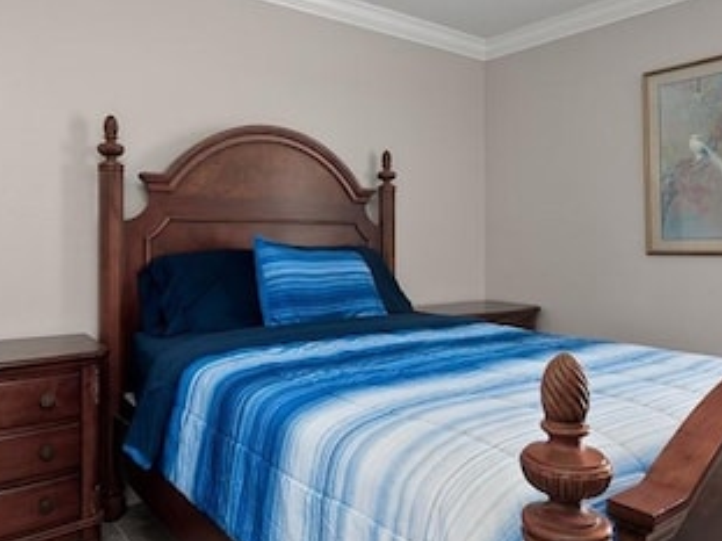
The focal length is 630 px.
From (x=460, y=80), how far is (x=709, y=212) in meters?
1.75

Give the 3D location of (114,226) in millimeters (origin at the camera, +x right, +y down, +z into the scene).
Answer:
(-1070, -191, 2665)

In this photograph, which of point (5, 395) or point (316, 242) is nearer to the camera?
point (5, 395)

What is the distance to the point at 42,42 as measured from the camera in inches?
101

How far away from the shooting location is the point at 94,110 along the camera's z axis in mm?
2702

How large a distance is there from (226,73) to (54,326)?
1466 millimetres

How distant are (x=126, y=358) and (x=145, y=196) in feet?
2.42

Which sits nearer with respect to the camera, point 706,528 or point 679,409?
point 706,528

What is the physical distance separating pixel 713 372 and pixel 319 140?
2.28 m

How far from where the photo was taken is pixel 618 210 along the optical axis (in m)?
3.60

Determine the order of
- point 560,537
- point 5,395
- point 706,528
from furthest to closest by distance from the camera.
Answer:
point 5,395
point 706,528
point 560,537

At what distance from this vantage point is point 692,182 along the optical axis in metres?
3.27

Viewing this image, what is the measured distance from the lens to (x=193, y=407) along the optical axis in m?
1.99

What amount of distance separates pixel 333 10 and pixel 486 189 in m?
1.59

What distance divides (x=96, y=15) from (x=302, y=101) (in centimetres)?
112

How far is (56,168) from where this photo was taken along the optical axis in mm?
2600

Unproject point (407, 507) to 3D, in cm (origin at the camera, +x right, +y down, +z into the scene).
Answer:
(8, 43, 116)

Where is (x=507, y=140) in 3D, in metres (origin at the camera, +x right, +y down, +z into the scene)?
(0.96, -0.86, 4.19)

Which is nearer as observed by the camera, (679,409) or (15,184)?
(679,409)

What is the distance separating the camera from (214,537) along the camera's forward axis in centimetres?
185

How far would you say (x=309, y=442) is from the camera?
1.45 meters

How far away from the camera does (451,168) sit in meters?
4.15

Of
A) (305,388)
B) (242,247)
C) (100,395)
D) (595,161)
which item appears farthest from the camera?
(595,161)
